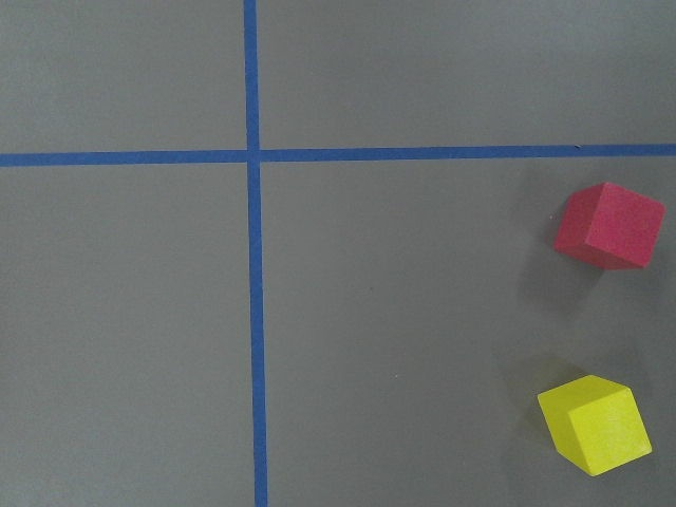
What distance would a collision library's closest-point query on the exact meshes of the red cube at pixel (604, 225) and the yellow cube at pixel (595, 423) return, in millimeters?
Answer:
83
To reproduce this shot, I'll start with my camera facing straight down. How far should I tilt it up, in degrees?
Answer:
4
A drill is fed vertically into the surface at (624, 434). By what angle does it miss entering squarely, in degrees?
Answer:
2
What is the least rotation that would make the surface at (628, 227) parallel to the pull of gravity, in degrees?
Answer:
88
